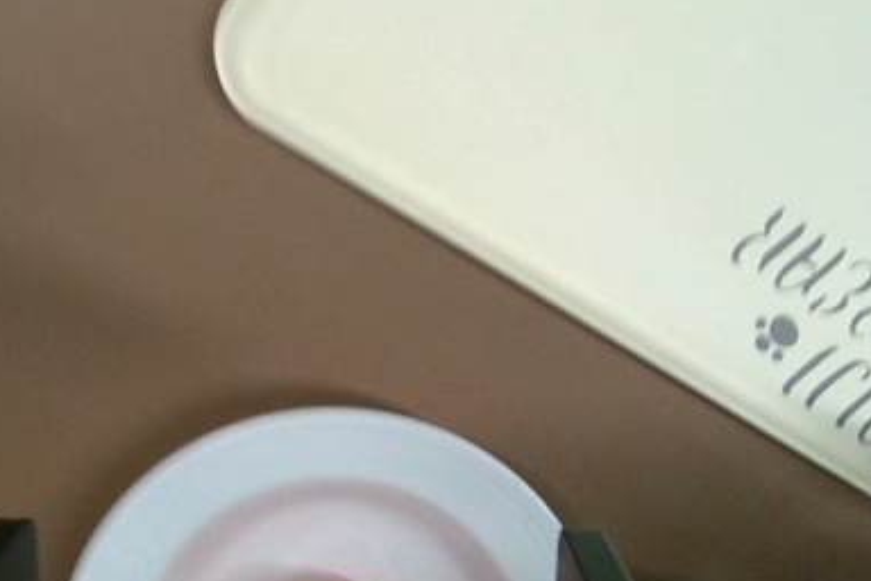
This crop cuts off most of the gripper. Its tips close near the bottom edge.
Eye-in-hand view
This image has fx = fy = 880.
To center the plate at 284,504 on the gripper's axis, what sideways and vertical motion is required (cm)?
Left: 2 cm, down: 6 cm.
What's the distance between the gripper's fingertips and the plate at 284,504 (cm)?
Around 21 cm.
